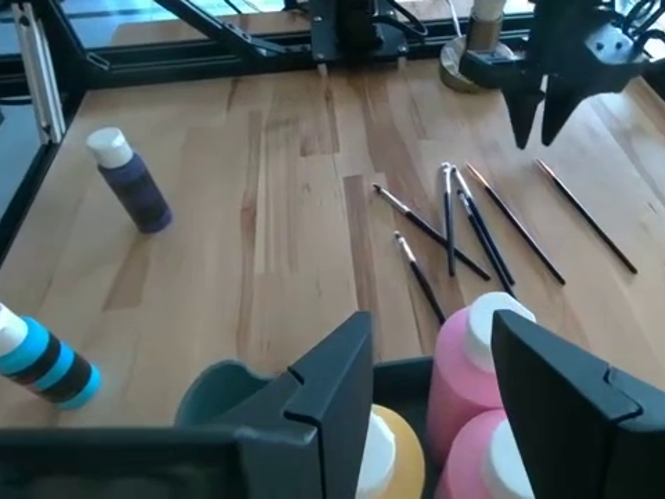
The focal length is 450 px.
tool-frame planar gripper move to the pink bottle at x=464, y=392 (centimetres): 1.7 to the right, 6.5 down
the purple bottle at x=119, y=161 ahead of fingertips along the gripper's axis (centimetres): 27.0
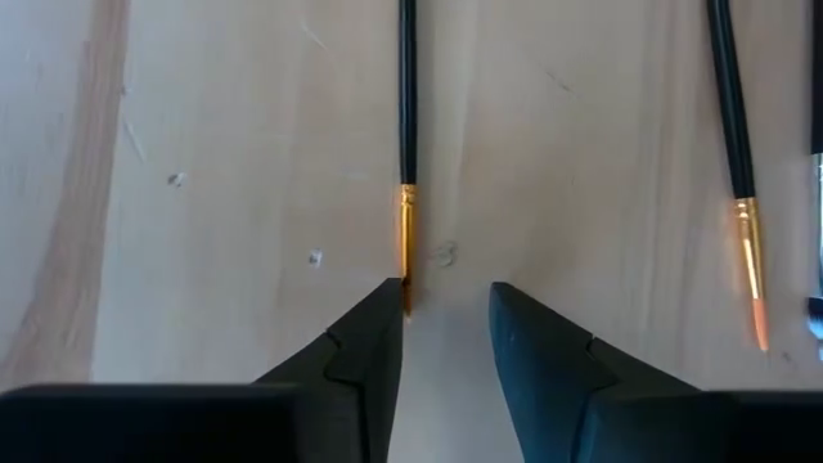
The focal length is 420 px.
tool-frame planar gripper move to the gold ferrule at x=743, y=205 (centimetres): 7.3 to the right, 2.7 up
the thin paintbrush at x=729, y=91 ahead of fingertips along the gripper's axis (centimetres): 1.1
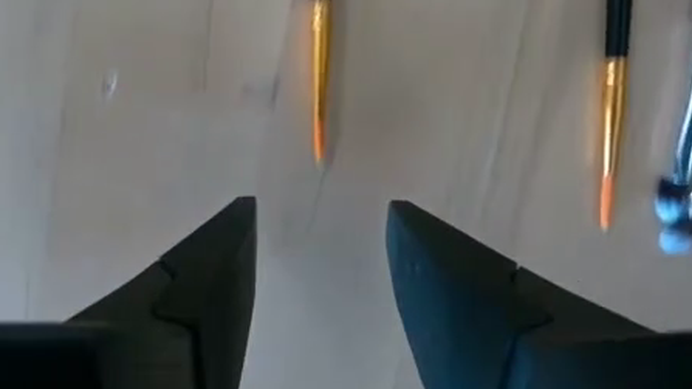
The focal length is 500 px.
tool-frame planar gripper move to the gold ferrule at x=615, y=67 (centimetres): 6.7 to the right, 3.2 up
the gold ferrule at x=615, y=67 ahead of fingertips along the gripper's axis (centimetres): 1.9
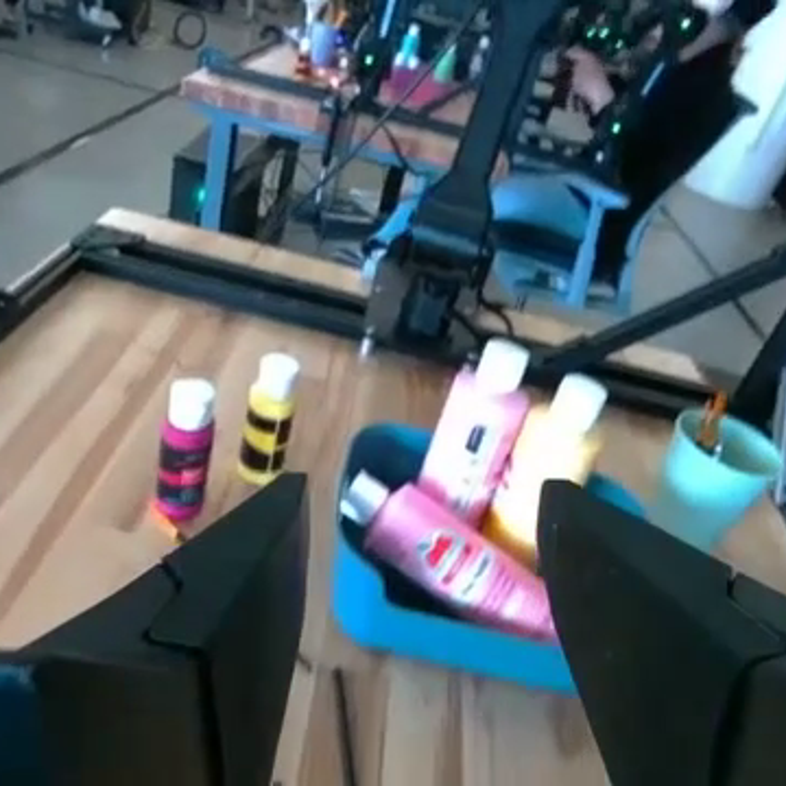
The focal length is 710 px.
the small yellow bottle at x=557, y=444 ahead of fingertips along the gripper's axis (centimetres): 29.1
